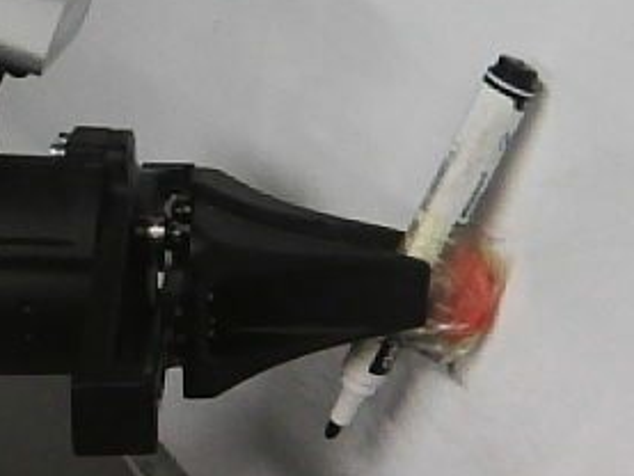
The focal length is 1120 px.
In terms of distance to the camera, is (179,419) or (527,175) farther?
(179,419)

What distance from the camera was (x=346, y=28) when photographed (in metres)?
0.430

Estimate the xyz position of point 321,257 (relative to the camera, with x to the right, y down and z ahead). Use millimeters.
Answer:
(1, 6, 331)

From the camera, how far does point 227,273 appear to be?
326mm

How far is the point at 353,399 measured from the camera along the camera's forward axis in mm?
377

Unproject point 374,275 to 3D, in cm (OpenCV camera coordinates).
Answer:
(1.7, 1.1, 33.3)

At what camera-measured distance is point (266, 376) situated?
480 millimetres

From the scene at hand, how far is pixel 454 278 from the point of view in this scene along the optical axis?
343 mm

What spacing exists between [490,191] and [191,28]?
0.773 feet

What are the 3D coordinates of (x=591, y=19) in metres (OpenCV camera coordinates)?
(0.078, -0.063, 0.315)

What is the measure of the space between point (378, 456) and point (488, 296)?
93 millimetres

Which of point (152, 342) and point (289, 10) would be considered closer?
point (152, 342)

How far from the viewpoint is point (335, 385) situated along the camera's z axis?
1.416ft

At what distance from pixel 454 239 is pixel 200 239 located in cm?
7.8

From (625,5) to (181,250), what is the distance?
142mm

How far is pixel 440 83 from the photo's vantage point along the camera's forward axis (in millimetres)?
380

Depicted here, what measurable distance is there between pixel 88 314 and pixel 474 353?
12.4 cm

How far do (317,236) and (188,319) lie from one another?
0.153 feet

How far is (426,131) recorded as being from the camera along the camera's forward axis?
386 millimetres

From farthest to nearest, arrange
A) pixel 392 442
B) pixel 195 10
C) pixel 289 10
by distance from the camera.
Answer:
pixel 195 10
pixel 289 10
pixel 392 442

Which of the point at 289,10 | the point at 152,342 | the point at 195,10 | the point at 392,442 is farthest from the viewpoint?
the point at 195,10

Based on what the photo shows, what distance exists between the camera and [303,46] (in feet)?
1.495

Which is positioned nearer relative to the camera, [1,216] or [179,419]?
[1,216]
